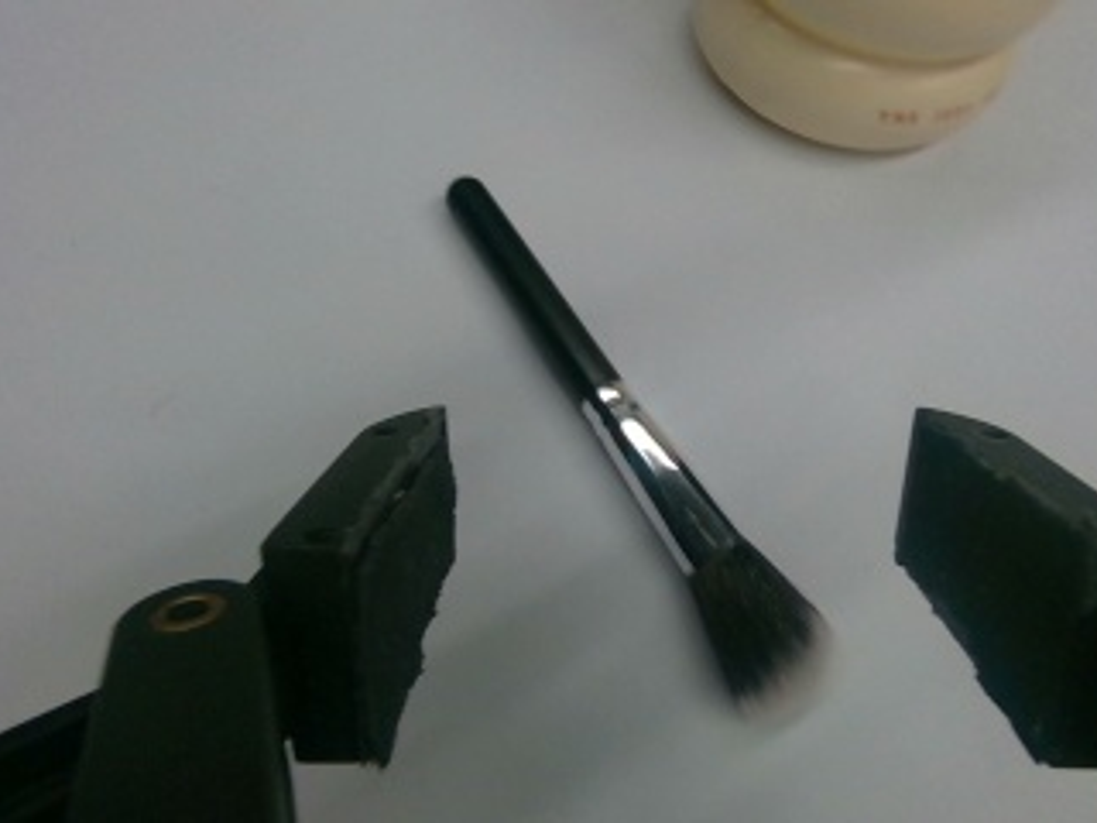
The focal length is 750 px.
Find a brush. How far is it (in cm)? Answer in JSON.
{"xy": [625, 437], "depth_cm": 17.5}
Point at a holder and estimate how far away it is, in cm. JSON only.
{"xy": [855, 77], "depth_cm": 20.6}
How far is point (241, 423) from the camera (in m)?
0.170
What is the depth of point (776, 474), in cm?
18.1
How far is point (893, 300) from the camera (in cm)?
20.9
